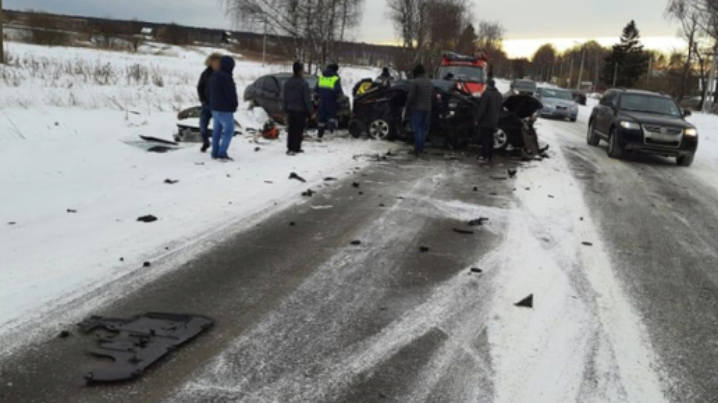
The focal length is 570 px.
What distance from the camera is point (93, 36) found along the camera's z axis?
81013 millimetres

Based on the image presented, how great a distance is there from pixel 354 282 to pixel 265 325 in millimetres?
1014

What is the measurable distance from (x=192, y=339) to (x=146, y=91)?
20401 millimetres

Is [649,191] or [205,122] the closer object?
[649,191]

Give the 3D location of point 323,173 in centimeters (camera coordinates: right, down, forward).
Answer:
(-58, -49, 978)

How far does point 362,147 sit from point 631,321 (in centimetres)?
936

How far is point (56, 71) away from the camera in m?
26.1

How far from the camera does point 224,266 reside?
5095 millimetres

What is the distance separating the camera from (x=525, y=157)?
12354 mm

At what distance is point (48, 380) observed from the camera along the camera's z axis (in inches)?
128

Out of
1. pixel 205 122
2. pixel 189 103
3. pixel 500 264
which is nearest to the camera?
pixel 500 264

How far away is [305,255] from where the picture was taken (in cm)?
544

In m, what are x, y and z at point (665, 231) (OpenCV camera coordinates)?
(3.68, 0.36, 6.61)

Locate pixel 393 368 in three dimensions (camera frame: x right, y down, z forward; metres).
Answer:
(0.20, 0.96, 3.35)

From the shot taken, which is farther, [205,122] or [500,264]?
[205,122]

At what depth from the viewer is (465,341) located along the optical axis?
3.69 m

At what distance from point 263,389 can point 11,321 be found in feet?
6.20

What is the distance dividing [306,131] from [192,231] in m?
9.77

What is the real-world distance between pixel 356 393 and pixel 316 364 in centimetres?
39

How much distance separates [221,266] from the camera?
5.09 meters

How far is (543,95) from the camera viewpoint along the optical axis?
28266 millimetres

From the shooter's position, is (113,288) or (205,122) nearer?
(113,288)

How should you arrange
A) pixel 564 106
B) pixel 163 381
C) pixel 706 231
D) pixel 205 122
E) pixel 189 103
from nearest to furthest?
pixel 163 381 → pixel 706 231 → pixel 205 122 → pixel 189 103 → pixel 564 106
